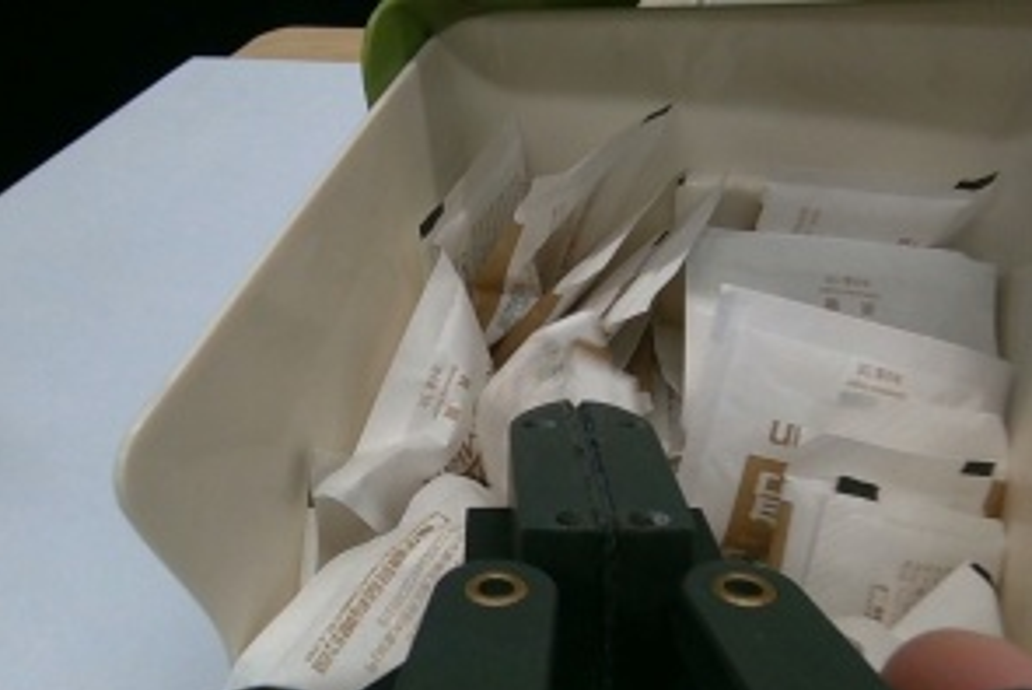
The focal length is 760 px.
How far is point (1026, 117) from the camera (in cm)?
14.9
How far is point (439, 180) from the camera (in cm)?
17.0
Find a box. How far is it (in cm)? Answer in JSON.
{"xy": [1023, 92], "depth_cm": 14.6}
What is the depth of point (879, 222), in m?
0.169
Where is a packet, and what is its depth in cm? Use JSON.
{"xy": [872, 208], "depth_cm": 16.8}
